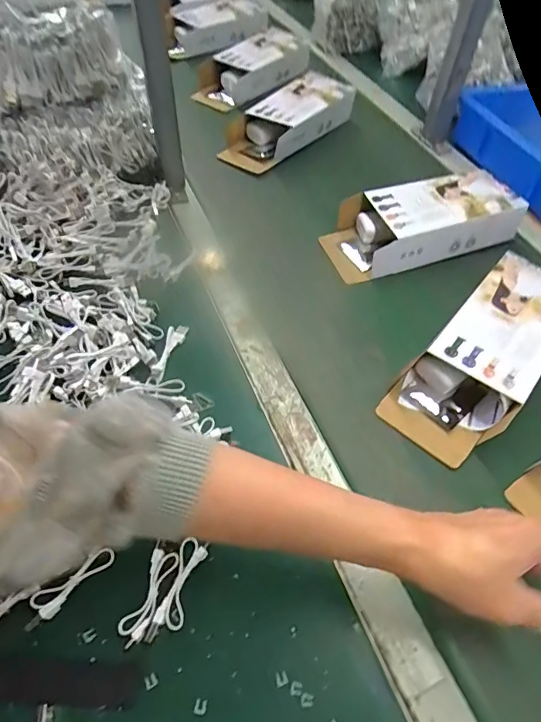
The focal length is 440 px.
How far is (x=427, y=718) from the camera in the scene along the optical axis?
11.85 inches

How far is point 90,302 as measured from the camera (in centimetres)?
49.1

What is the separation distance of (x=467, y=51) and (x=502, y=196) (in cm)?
23.7

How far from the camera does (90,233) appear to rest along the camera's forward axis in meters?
0.549

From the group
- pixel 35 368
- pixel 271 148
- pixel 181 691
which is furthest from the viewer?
pixel 271 148

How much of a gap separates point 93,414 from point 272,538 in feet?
0.423

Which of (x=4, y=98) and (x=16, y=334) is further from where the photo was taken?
(x=4, y=98)

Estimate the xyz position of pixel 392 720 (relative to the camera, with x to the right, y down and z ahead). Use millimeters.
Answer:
(83, 245, 298)

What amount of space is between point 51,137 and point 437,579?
2.087 ft

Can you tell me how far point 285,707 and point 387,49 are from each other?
1.093 m

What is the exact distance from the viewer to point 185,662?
1.031 feet

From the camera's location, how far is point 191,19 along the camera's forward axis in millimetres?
914

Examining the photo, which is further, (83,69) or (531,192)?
(531,192)

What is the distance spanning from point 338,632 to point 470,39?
75.0 centimetres

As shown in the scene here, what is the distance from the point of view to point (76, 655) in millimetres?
317

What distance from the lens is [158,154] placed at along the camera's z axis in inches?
23.90

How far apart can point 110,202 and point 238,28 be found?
63.6 centimetres

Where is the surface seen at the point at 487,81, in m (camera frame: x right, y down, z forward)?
(0.356, -0.458, 0.716)

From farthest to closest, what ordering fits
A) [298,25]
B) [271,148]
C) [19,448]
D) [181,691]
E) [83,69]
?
[298,25] > [271,148] > [83,69] > [181,691] > [19,448]

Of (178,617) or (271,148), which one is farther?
(271,148)

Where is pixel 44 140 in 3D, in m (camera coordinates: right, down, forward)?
(-0.293, -0.286, 0.566)

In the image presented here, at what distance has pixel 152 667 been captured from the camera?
12.30 inches

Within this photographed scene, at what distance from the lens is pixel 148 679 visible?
12.14 inches
